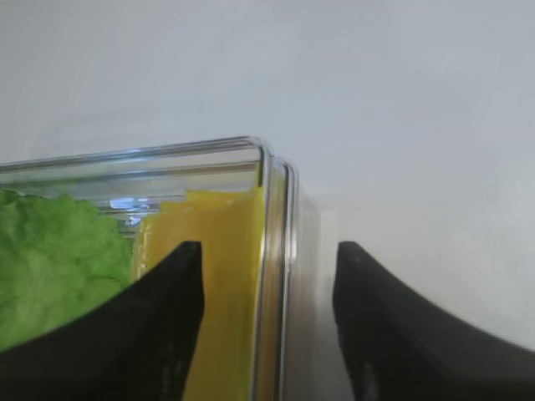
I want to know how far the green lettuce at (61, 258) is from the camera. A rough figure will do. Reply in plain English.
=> I'd say 220 millimetres.
